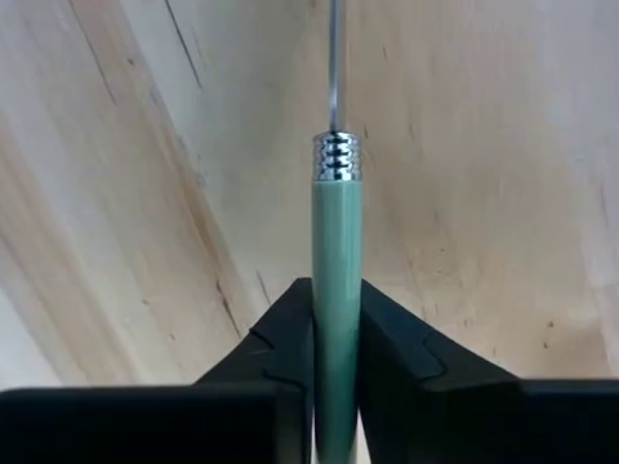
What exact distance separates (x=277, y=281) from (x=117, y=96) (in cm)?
6.5

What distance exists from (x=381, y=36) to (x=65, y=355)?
0.426ft

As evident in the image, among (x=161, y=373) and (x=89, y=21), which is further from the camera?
(x=161, y=373)

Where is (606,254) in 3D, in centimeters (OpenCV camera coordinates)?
(7.8, 0.6, 11.2)

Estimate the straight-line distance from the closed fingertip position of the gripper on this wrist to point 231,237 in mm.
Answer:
34

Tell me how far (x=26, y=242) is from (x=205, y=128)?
6.4 cm

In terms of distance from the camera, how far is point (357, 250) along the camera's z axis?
8.3 cm

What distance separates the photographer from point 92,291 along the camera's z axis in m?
0.122

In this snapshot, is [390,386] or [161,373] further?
[161,373]

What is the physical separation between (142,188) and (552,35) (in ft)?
0.358

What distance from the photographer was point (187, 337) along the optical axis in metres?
0.125

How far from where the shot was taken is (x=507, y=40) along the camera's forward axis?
0.100 meters

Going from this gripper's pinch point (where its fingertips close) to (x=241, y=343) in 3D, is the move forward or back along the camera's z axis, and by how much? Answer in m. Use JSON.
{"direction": "back", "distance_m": 0.039}

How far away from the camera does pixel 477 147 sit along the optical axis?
10.6cm

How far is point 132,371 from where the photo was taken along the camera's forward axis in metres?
0.129

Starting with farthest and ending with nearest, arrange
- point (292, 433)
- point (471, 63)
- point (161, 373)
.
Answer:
point (161, 373) → point (471, 63) → point (292, 433)

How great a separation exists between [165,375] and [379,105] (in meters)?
0.101

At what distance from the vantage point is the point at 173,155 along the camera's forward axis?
11.1cm

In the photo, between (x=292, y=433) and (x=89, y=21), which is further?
(x=89, y=21)

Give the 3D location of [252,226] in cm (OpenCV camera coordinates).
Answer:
(-1.6, -0.2, 11.5)

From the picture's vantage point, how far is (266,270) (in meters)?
0.118

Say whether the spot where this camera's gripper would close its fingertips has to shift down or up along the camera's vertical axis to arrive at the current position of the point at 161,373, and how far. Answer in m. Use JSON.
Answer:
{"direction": "down", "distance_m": 0.025}

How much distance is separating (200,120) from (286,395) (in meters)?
0.080

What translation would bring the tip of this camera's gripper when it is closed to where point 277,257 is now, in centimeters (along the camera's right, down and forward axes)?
(-1.6, -1.1, 0.7)

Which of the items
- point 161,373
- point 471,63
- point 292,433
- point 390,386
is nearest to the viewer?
point 292,433

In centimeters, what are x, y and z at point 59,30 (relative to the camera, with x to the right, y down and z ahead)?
(-6.3, -5.1, 10.4)

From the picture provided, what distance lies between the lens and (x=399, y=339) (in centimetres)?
7.2
